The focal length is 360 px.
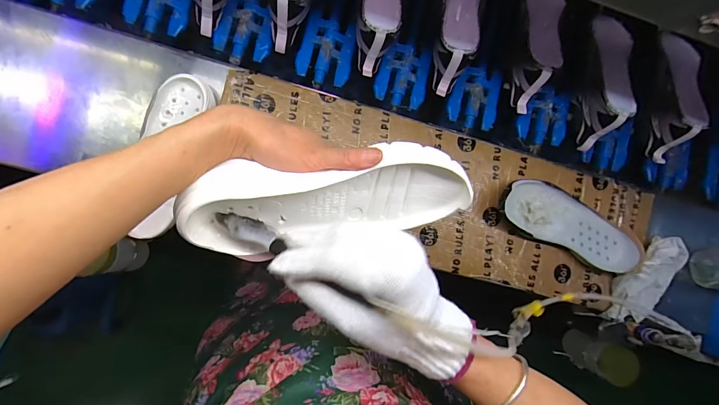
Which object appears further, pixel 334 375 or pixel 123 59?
pixel 123 59

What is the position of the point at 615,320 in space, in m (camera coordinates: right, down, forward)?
(0.445, 0.204, 0.621)

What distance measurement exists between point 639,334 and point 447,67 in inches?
22.05

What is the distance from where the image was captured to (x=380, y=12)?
523mm

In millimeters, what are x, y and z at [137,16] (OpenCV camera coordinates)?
(-341, -285, 550)

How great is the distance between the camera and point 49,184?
211 millimetres

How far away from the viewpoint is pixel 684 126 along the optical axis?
575mm

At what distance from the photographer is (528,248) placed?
0.618m

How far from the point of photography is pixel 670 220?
695 mm

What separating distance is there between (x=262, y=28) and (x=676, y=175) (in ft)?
2.604

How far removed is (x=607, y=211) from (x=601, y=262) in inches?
3.58

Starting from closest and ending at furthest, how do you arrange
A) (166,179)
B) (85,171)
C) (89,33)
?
1. (85,171)
2. (166,179)
3. (89,33)

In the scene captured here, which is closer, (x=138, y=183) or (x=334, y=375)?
(x=138, y=183)

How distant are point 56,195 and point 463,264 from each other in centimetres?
54.0

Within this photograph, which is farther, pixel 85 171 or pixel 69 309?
pixel 69 309

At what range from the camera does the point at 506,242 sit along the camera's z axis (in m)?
0.613

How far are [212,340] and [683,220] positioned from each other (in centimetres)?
86.1

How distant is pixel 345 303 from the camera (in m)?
0.251

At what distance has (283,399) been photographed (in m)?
0.301

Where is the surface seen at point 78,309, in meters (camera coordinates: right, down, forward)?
(-0.807, 0.307, 1.030)

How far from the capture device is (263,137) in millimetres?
269

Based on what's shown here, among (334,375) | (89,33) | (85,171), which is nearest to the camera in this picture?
(85,171)

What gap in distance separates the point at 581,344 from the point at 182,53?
919 mm
